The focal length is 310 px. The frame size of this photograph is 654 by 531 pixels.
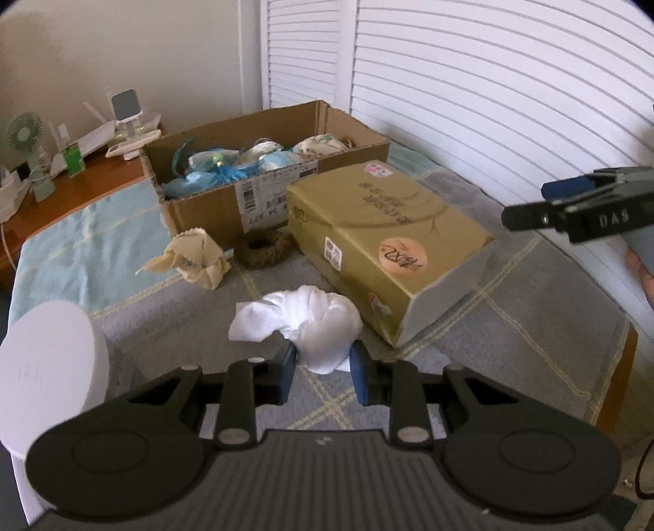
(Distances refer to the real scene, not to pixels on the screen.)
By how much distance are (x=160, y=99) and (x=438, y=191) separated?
827 millimetres

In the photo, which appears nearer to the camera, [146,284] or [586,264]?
[146,284]

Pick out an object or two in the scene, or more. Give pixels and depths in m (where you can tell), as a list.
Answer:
- closed gold box (384, 241): 0.182 m
- crumpled white cloth (311, 323): 0.146 m
- white-lidded jar (49, 360)
- dark knitted ring (262, 247)
- open cardboard box (204, 208): 0.216 m
- beige cloth (196, 259): 0.206 m

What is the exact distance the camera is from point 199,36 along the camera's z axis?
62.4 cm

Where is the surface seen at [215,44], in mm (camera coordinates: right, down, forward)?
(-320, -682, 669)

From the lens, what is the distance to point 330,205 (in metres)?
0.207

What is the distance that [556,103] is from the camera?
223mm

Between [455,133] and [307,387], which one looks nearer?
[307,387]

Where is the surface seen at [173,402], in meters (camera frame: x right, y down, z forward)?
(-0.040, 0.034, 0.069)

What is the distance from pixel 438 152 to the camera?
16.03 inches

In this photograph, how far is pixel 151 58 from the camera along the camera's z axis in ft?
1.941

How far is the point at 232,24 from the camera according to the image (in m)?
0.648

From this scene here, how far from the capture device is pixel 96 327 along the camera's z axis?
0.423 feet

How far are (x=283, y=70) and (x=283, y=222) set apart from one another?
66.9 cm

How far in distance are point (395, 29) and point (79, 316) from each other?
515 millimetres

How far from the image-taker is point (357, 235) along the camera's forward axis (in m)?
0.187

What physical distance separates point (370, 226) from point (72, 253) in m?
0.320

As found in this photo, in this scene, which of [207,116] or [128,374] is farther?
[207,116]
